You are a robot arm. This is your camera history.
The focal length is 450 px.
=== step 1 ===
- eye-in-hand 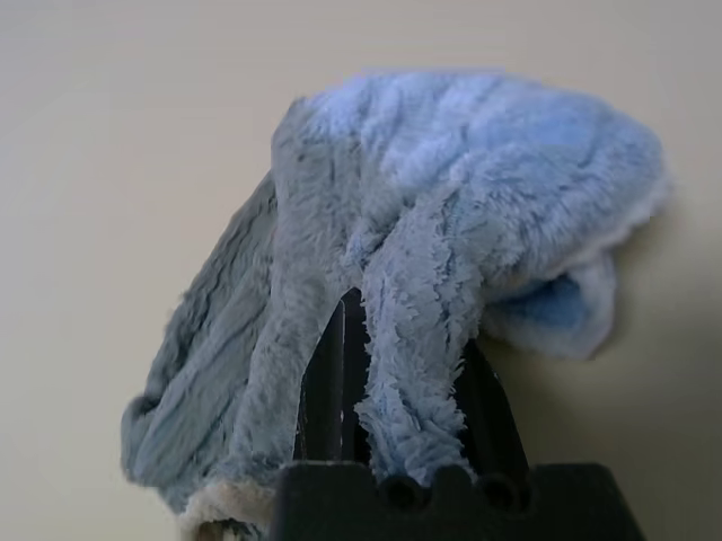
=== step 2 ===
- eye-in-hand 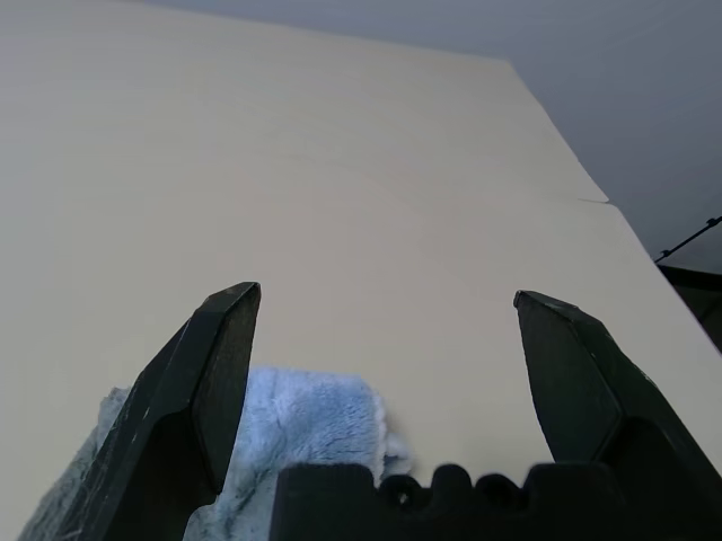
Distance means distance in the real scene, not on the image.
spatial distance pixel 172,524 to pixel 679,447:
8 centimetres
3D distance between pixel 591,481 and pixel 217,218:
28 centimetres
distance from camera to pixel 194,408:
7 centimetres
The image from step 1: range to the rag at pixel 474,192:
12 centimetres
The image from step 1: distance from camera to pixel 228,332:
14 centimetres
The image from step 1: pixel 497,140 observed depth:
13 centimetres
